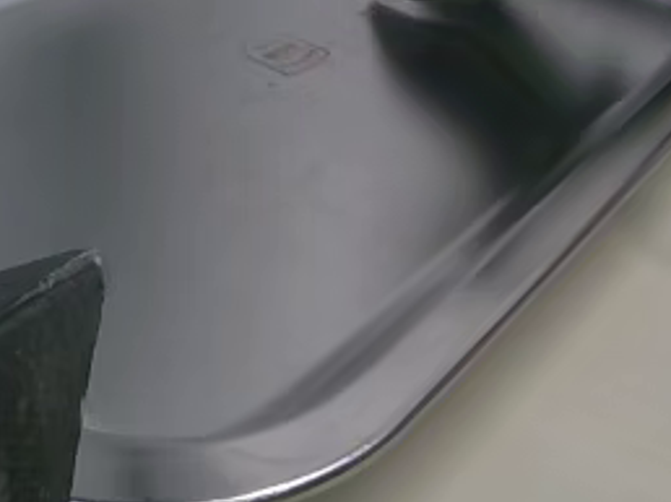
point (224, 264) or point (375, 154) nearer to camera
point (224, 264)

Which one is closer up, point (237, 266) or point (336, 100)?
point (237, 266)

Which is the closer of the two, point (373, 219) or point (560, 461)?
point (560, 461)

How far does point (256, 495) lie from the point of view of this shot? Measure in inches.
5.4 in

Determine the distance from point (373, 219) to point (560, 461). Measure in inches.
2.8 in

Tell me how far it is between point (224, 264) and point (256, 495). Measure in inches.
3.1 in

